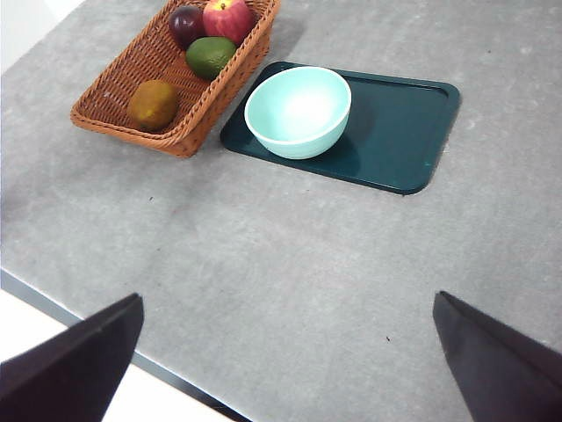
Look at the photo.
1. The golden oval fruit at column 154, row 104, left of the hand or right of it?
left
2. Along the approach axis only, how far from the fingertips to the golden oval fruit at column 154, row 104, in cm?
41.4
